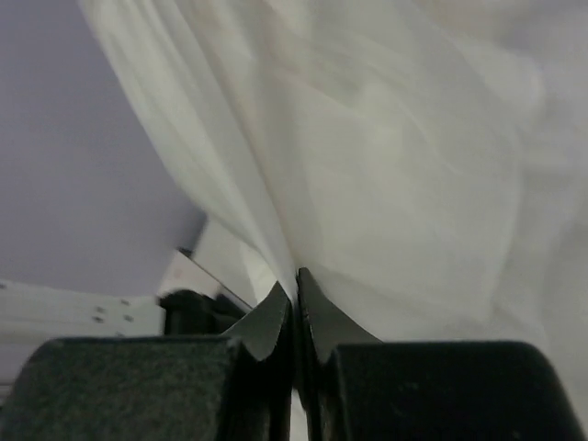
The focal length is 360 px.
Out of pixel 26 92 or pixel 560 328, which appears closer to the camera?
pixel 560 328

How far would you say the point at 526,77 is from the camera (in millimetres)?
348

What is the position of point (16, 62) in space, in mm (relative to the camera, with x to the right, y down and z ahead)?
(-413, -239, 519)

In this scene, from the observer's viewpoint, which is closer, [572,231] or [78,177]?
[572,231]

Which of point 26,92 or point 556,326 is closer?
point 556,326

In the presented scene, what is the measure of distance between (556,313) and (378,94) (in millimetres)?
262

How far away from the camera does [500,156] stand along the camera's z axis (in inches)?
13.41

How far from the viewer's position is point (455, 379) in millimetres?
32

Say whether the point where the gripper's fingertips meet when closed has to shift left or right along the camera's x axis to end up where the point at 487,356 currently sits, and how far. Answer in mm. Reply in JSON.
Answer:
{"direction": "right", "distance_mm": 19}

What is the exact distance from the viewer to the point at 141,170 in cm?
66.5

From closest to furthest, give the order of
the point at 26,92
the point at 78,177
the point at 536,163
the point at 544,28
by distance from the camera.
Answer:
the point at 536,163, the point at 544,28, the point at 26,92, the point at 78,177

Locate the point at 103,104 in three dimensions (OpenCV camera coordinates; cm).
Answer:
(-33.2, -20.5, 60.0)

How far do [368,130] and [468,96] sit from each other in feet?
0.34

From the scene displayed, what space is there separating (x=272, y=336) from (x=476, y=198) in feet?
1.05

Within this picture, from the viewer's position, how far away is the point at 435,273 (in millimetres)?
351

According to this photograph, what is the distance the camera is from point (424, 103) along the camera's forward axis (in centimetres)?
37.3

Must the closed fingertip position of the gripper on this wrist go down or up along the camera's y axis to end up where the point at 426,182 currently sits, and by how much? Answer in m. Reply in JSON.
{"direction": "up", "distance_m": 0.063}

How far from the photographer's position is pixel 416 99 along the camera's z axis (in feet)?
1.23

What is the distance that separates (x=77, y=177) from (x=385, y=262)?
530 millimetres

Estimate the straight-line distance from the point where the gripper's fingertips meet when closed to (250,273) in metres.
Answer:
0.42

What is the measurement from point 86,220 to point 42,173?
0.10 meters

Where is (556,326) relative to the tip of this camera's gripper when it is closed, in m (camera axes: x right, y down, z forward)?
(0.202, 0.061, 0.131)

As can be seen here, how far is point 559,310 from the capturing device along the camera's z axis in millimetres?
282

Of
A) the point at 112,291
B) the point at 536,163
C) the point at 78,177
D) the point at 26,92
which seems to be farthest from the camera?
the point at 112,291

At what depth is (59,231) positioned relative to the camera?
1.982 feet

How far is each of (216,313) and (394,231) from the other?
0.846ft

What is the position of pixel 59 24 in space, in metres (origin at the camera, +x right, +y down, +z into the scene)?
(-0.365, -0.305, 0.539)
